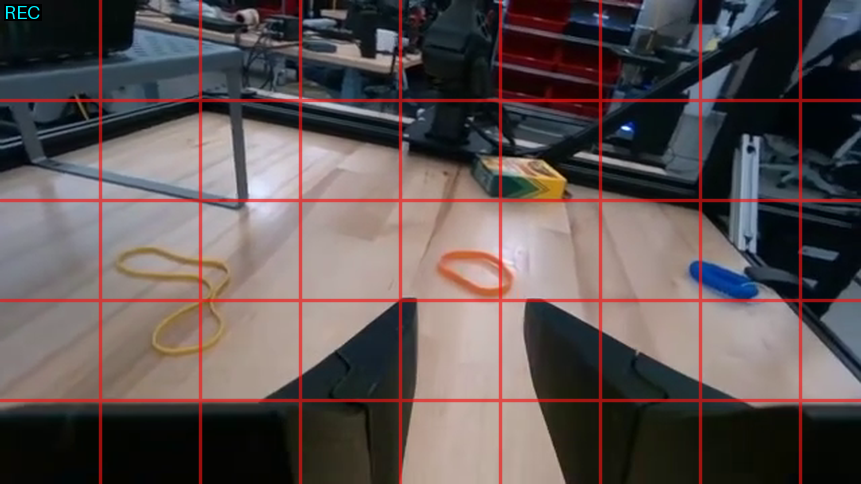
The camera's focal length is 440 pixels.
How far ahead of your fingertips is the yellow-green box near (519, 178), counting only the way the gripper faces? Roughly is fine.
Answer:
41 centimetres along the approach axis.
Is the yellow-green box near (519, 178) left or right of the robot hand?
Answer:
Hmm, right.
